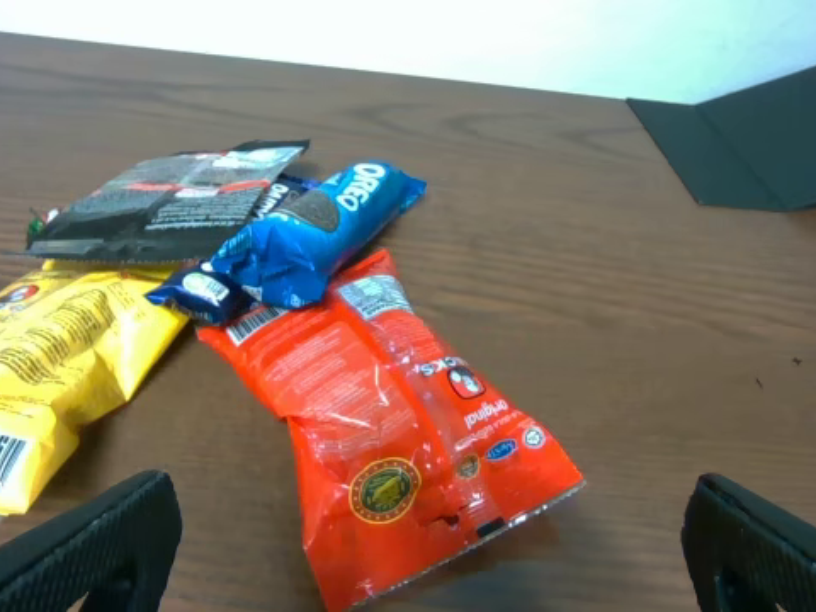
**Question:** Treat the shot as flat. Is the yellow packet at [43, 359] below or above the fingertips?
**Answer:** above

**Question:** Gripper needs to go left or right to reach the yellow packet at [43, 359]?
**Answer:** left

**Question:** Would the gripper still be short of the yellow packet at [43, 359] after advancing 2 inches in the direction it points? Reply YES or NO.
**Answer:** YES

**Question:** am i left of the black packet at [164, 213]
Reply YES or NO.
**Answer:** NO

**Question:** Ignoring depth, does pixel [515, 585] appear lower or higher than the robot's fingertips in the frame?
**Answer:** lower

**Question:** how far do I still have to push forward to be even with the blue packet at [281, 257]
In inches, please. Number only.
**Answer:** 6.5

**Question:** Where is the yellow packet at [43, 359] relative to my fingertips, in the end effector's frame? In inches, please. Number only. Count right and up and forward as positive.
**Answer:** (-6.0, -1.7, 4.5)

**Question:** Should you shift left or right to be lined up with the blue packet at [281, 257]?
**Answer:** left

